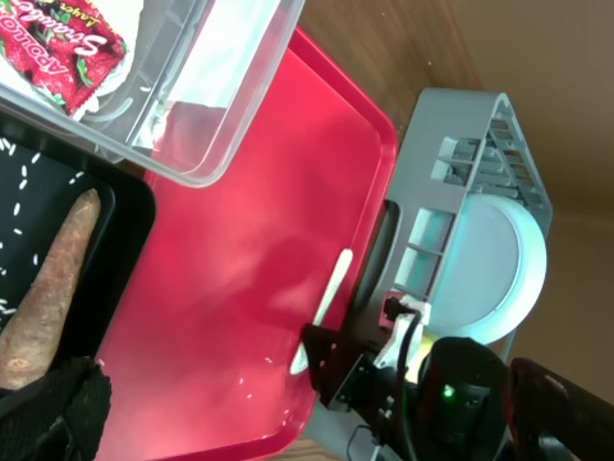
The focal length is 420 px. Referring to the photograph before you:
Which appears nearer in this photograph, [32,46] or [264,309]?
[32,46]

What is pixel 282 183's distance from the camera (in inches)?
15.63

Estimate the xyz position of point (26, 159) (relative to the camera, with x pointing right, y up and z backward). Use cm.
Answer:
(-16.4, 4.2, -24.0)

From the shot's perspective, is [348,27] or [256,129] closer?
[256,129]

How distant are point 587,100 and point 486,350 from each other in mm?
488

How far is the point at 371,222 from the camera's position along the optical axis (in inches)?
19.82

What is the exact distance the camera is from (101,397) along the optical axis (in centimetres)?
9.4

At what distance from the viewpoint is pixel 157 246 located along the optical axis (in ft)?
1.035

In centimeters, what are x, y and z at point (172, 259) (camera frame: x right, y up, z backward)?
(-10.7, -2.3, -32.7)

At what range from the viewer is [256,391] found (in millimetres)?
437

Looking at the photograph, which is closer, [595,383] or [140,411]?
[140,411]

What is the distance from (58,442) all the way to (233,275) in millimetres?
296

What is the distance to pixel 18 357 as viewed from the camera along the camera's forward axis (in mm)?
235

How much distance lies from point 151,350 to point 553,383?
0.313 m

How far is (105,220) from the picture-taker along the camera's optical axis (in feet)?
0.914

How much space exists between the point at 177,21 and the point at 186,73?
0.043 metres

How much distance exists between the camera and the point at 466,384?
0.955ft
